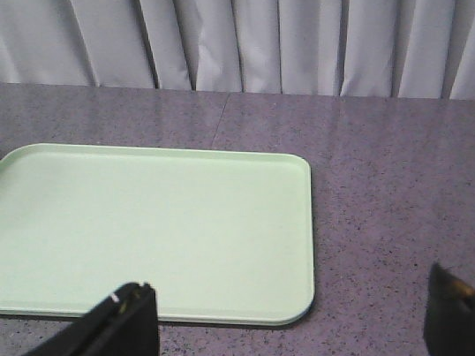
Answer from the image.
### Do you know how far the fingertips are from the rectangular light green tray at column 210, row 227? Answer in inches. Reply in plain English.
The distance separating the rectangular light green tray from the fingertips is 13.5 inches.

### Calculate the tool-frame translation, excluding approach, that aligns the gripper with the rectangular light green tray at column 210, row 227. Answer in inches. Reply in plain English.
In the tool frame, pointing the fingers straight at the rectangular light green tray at column 210, row 227 calls for a shift of 3.0 inches left and 4.8 inches down.

